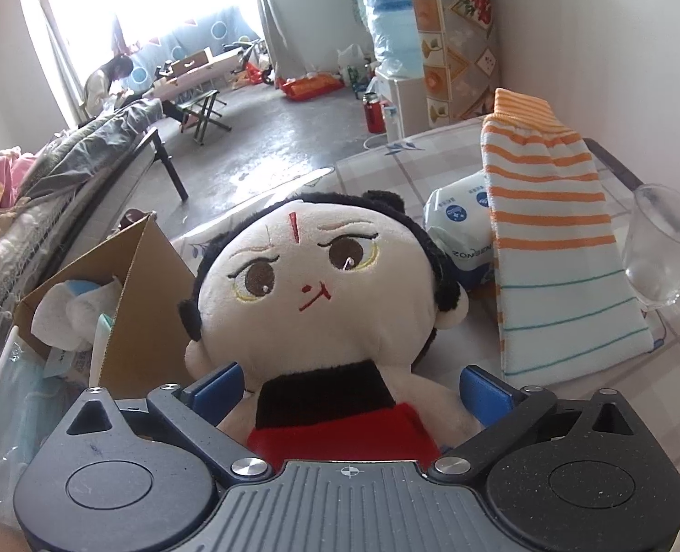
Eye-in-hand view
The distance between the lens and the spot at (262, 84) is 280 cm.
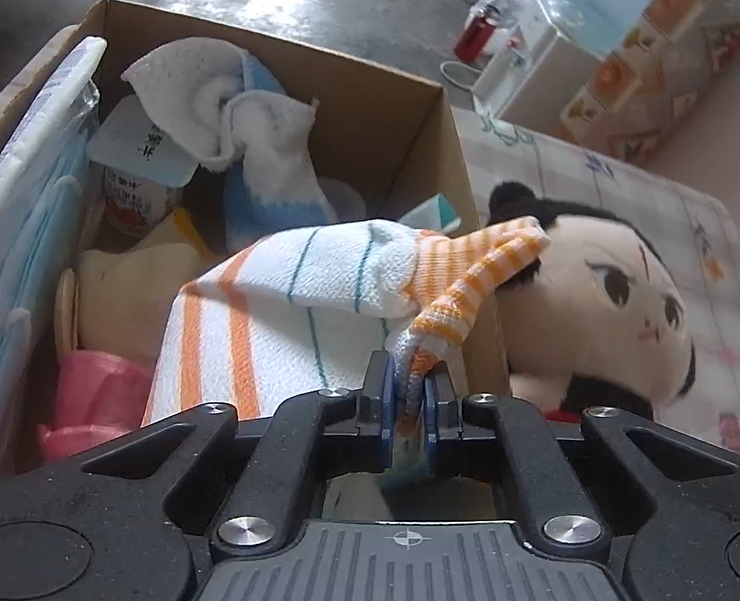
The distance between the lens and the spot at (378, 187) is 37 cm.
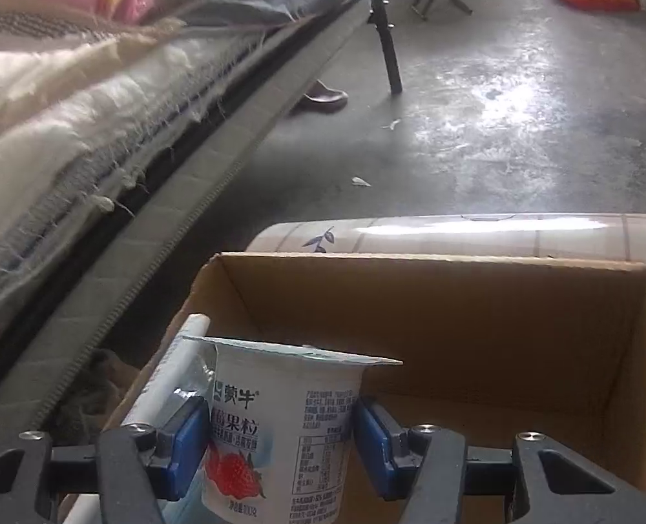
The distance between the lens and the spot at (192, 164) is 73 cm.
